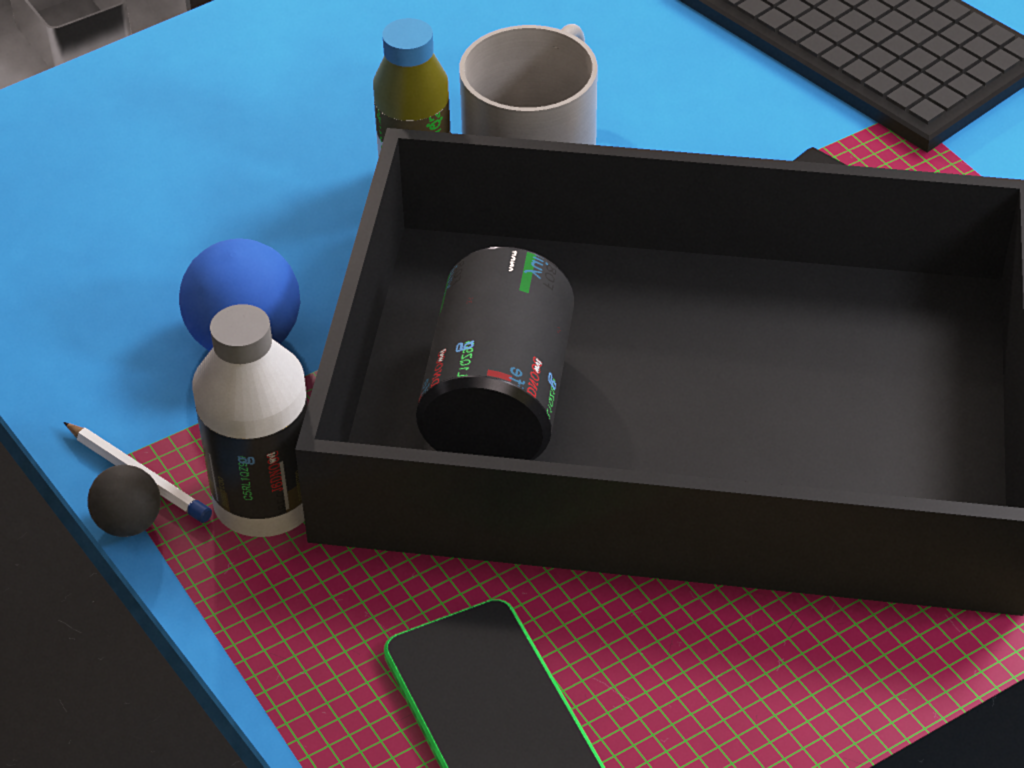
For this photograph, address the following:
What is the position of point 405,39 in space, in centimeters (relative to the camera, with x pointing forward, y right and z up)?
(127.2, -6.3, 20.4)

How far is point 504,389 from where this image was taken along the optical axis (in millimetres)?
1136

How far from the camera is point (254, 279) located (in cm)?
121.0

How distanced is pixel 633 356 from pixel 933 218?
0.640 feet

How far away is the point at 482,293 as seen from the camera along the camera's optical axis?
118.2 centimetres

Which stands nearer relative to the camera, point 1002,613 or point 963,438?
point 1002,613

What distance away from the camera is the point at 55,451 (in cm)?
120.8

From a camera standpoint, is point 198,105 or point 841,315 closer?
point 841,315

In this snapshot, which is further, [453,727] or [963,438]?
[963,438]

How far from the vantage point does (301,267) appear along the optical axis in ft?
4.297

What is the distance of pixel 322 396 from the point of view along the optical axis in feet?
3.710

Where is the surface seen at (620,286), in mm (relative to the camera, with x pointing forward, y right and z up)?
(1289, 65, 58)

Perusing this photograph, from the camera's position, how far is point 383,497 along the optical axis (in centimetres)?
112.3

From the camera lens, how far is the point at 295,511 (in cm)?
115.8

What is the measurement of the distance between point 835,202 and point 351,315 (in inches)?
11.75

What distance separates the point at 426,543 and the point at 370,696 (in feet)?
0.315

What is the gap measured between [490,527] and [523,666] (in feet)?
0.261
